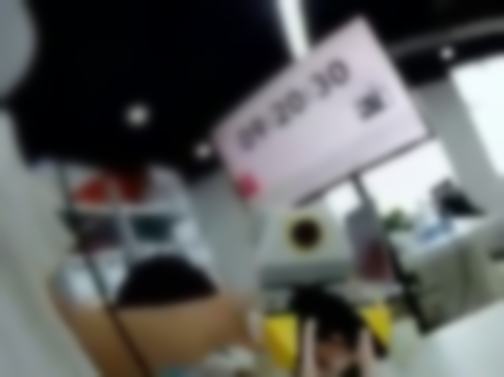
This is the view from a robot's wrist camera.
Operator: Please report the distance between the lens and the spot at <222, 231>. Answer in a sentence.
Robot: The camera sees the spot at <222, 231> at a depth of 5.06m.
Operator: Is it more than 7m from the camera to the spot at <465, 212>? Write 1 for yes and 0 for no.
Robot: 0
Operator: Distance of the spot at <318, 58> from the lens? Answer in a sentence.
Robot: From where the picture was taken, the spot at <318, 58> is about 0.91m away.
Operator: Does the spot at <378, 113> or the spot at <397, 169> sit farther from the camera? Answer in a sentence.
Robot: Of the two, the spot at <378, 113> and the spot at <397, 169>, the farther is the spot at <397, 169>.
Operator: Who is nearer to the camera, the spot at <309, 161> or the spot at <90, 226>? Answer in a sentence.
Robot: Measured from the camera, the closer of the spot at <309, 161> and the spot at <90, 226> is the spot at <309, 161>.
